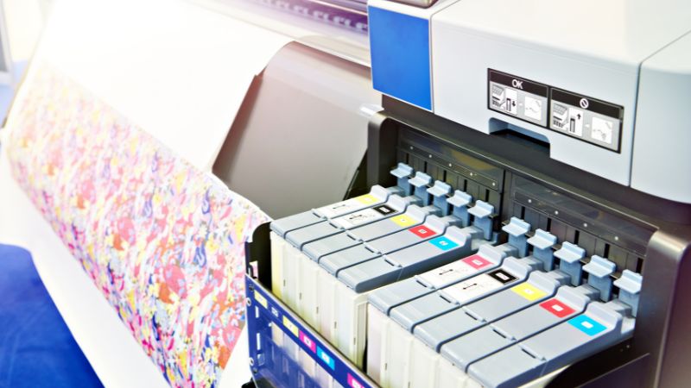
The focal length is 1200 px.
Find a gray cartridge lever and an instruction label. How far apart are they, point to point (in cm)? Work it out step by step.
Gray cartridge lever: pixel (630, 289), depth: about 128.9 cm
Instruction label: pixel (556, 109), depth: about 127.5 cm
Offset across the image: about 21.0 cm
Depth offset = 128.9 - 127.5 = 1.4 cm
Total distance = sqrt(offset across the image^2 + depth offset^2) = sqrt(21.0^2 + 1.4^2) = 21.0 cm
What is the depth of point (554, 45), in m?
1.24
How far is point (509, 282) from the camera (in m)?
1.39
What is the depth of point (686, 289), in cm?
123.4
